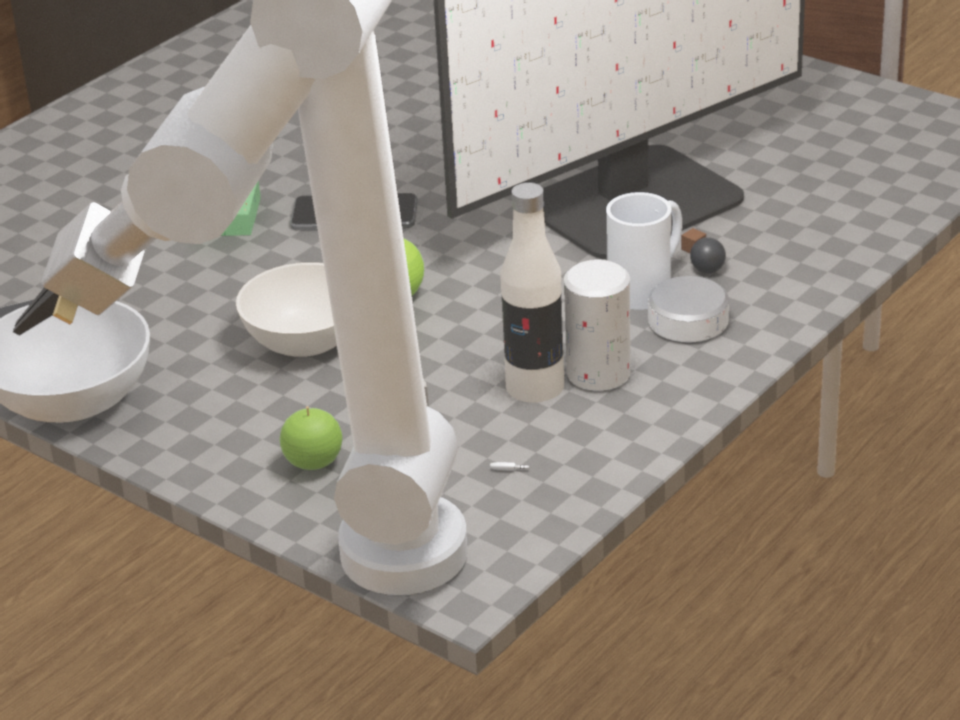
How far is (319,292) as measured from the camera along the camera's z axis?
2.35 meters

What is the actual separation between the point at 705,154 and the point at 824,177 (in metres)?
0.15

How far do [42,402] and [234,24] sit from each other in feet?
3.18

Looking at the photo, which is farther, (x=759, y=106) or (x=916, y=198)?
(x=759, y=106)

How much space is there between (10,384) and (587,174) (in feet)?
2.41

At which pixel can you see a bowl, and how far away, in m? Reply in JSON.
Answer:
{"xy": [289, 310], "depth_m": 2.344}

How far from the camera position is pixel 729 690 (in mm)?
3141

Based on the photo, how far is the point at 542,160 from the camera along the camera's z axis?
7.862ft

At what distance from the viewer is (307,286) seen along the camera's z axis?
7.703 feet

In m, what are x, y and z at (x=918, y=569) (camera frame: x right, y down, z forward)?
(0.677, 0.323, 3.343)

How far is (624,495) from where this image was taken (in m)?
2.07

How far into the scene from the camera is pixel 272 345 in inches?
88.78

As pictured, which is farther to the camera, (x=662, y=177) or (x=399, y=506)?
(x=662, y=177)

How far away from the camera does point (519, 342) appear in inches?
85.25

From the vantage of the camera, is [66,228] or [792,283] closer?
[66,228]

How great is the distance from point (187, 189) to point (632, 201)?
754mm

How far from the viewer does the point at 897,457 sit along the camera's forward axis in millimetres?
3578

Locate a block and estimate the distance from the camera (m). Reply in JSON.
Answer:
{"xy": [691, 239], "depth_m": 2.411}

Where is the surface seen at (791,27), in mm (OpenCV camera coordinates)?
(366, -390, 2541)
